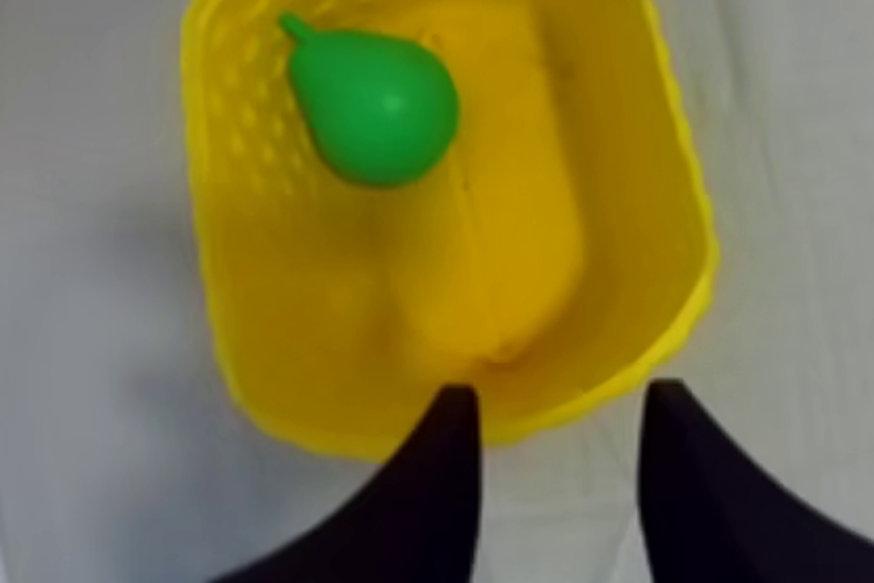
(1) How wide do my fingers need to spread to hold the pear at (374,108) in m?
Solution: 0.074
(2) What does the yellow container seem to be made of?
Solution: It seems to be made of plastic.
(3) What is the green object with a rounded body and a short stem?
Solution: A toy pear
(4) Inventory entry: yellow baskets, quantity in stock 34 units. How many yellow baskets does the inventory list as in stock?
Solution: 34 units
(5) Depth of the pear at (374,108) from the viewer in m?
Solution: 0.337
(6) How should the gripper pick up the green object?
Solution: Grasp gently around its rounded body
